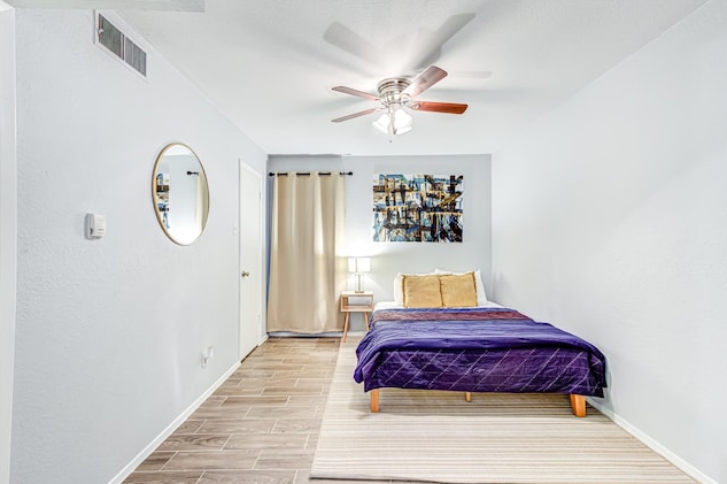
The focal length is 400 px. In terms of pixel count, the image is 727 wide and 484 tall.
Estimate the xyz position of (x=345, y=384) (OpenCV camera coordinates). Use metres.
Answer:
(-0.16, 1.25, 3.49)

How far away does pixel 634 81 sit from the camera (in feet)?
8.29

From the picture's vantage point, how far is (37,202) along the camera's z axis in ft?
5.13

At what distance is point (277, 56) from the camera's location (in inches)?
98.2

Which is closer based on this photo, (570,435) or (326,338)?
(570,435)

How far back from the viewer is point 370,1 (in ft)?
6.41

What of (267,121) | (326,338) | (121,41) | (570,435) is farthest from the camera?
(326,338)

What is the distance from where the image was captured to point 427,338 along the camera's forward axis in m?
2.99

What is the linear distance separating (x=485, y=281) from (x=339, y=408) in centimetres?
307

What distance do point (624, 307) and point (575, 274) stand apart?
62 cm

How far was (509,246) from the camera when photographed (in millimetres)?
4748

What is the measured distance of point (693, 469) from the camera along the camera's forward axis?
82.0 inches

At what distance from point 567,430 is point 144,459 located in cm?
261

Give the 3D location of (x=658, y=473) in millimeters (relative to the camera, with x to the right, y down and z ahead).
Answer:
(1582, 1237, 2128)

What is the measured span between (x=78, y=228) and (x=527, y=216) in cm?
387

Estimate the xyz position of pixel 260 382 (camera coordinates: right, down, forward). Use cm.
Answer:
(-93, 126, 357)

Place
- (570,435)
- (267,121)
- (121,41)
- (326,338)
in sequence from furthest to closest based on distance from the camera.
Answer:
1. (326,338)
2. (267,121)
3. (570,435)
4. (121,41)

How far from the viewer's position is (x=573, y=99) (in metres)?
3.20

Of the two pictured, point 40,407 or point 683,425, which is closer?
point 40,407

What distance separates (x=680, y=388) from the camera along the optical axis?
7.10 ft

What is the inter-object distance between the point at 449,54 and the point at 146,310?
240 centimetres

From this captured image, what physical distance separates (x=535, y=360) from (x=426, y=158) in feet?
10.6
